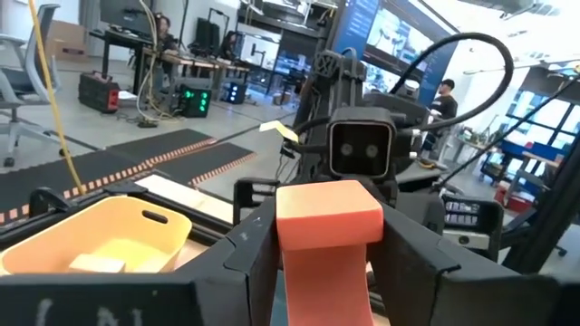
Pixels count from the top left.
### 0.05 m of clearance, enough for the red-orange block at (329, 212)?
yes

